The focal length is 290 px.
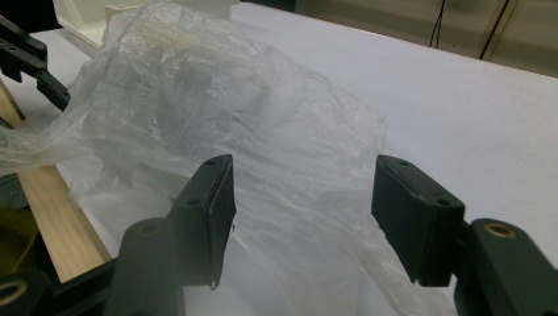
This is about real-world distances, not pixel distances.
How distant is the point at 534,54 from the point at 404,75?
4.139 ft

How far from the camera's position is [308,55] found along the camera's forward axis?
17.10 inches

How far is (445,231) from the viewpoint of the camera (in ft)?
0.226

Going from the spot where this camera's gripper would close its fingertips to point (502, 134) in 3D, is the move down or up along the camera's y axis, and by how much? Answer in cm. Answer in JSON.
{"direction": "up", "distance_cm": 2.9}

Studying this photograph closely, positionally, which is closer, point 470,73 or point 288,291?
point 288,291

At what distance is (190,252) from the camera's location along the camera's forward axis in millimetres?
70

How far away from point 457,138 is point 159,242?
0.965ft

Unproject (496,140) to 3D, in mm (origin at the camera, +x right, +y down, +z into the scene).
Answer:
(210, -17, 273)

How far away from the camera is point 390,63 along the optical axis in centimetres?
40.9

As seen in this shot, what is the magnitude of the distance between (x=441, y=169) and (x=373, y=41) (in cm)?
30.9

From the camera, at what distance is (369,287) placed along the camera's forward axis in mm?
161

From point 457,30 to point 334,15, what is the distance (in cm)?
63.0

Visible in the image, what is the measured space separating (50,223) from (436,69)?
46.2 cm

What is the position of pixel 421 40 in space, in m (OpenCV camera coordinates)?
(0.705, -0.578, 1.399)

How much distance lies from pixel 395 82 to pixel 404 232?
0.330 meters

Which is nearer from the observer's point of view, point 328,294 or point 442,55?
point 328,294

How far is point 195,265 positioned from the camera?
0.230ft

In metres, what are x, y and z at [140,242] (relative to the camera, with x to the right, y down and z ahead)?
(-0.030, 0.019, 0.062)

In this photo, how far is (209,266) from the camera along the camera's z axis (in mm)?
71

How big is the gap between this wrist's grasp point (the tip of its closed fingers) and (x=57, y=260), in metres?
0.188

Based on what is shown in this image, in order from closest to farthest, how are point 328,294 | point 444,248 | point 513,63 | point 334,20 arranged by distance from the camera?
1. point 444,248
2. point 328,294
3. point 513,63
4. point 334,20

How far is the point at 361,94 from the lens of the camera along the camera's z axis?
1.125 feet

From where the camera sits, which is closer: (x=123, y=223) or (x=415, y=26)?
(x=123, y=223)

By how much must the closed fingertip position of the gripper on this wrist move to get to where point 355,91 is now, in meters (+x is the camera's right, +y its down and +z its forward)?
(0.086, -0.087, 0.236)

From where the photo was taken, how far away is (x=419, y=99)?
0.333 meters

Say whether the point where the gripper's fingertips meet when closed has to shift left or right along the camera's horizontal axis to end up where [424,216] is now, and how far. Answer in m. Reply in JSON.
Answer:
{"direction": "right", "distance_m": 0.027}

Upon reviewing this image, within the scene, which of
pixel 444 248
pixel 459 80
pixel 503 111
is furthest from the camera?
pixel 459 80
